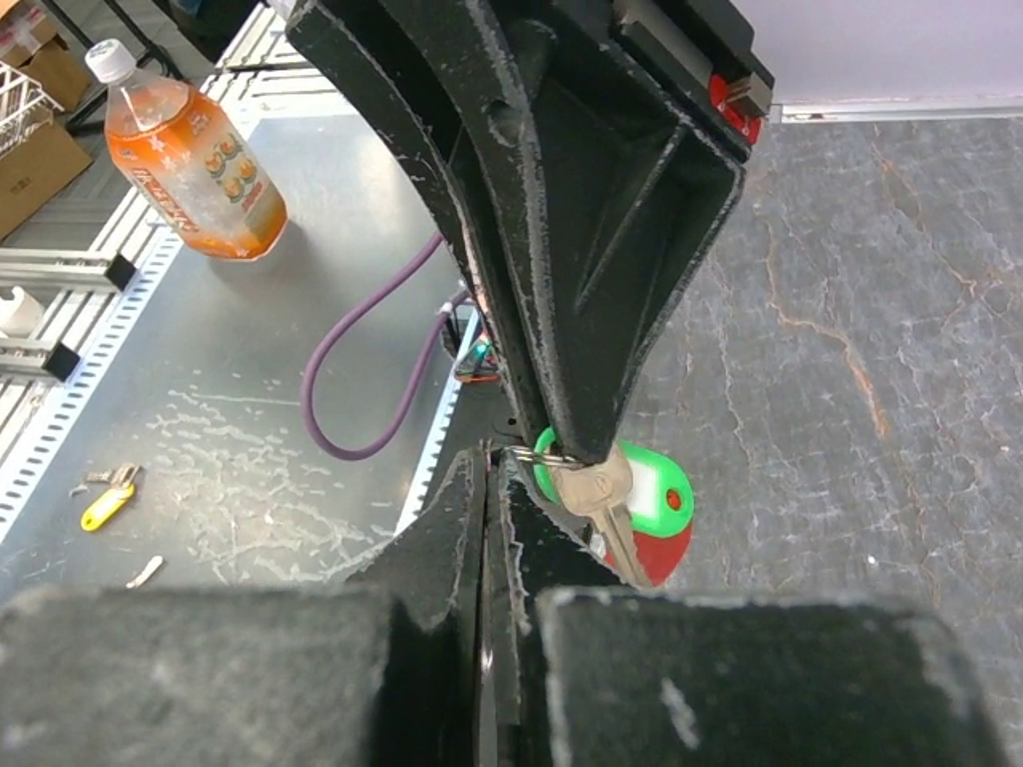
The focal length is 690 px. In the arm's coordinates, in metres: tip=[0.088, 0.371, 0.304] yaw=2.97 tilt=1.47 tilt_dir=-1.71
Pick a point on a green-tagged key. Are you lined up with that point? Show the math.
Green-tagged key: pixel (627, 488)
Where the gripper would land if it went straight down: (609, 691)
Gap right in the image ≈ 0.028 m
Gap up in the image ≈ 0.007 m
Image right, in the arm's axes = (cos(yaw), sin(yaw)) = (cos(2.97), sin(2.97)) = (-0.985, 0.171)
Image up, in the arm's axes = (-sin(yaw), cos(yaw)) = (-0.171, -0.985)
Move = gap right × image right + gap up × image up = 0.028 × (-0.985, 0.171) + 0.007 × (-0.171, -0.985) = (-0.029, -0.002) m
Target = tip + move = (0.088, 0.371) + (-0.029, -0.002) = (0.059, 0.369) m
Distance to move = √((-0.029)² + (-0.002)²) = 0.029 m
Lined up (within 0.02 m)? 0.029 ≥ 0.02, so no
